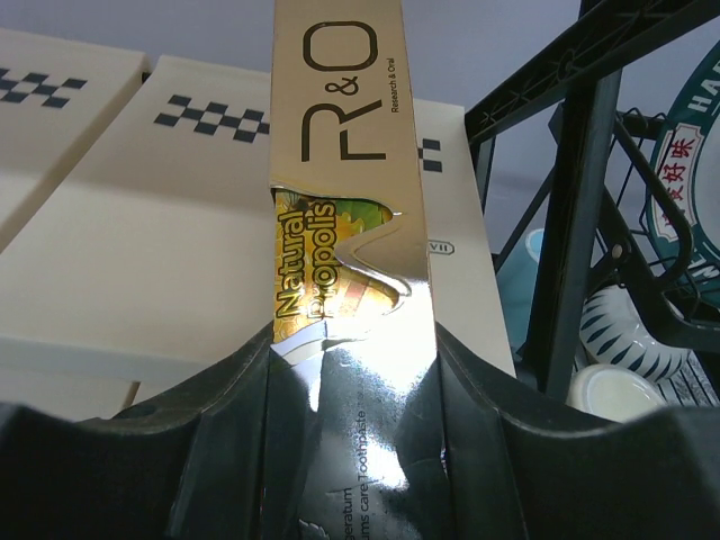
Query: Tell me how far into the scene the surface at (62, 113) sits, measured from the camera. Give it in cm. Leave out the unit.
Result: 26.3
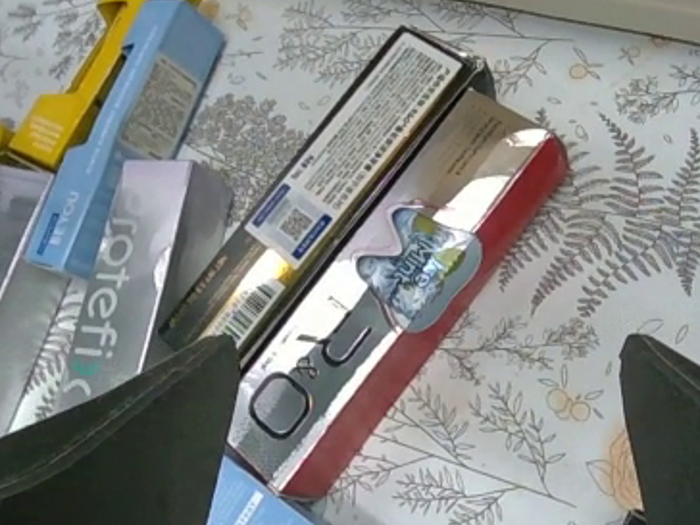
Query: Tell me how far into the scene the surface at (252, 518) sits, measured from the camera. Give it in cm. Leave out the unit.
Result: 31.0
